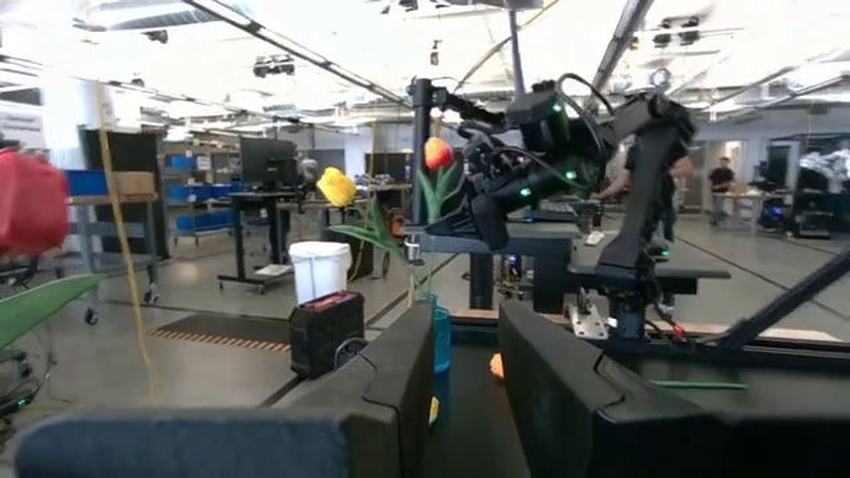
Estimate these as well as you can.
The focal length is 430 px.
Fill the blank with left or right so the sentence is correct for the camera view: 'The gripper is not to the ___ of the broad leaf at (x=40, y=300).'
=> Left
After the wrist spins the camera 180 degrees about its viewing axis, where does the broad leaf appear, left or right?
=> Right
